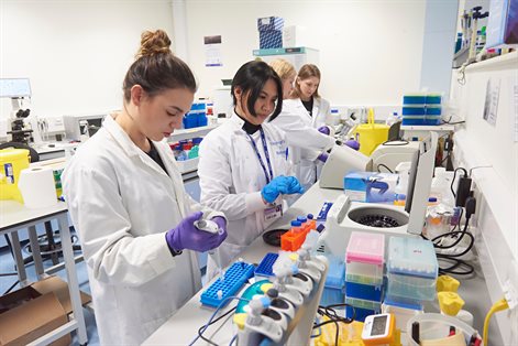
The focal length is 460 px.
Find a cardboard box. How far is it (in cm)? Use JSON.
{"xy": [59, 291], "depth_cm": 221.3}
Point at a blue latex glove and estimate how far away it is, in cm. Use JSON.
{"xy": [194, 235], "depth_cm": 112.0}
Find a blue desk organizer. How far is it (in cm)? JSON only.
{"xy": [228, 284], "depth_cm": 119.6}
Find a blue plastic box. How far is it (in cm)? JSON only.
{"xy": [411, 269], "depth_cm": 106.0}
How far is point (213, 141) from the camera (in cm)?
161.9
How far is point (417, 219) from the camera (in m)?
1.25
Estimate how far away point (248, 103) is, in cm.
161.7
